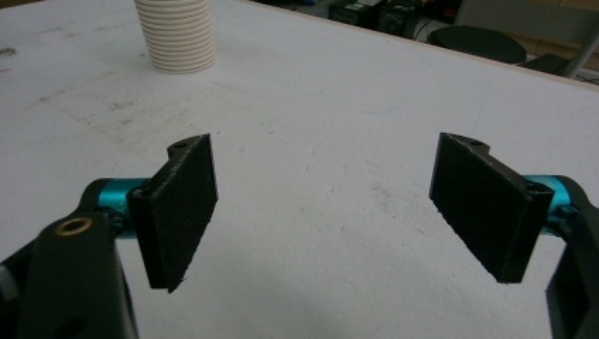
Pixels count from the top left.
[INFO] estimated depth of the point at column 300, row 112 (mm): 285
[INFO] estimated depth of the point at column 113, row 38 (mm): 401
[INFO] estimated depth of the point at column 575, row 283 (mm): 63
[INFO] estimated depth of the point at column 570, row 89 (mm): 341
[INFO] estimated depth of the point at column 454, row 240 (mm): 187
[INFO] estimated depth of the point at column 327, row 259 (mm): 175
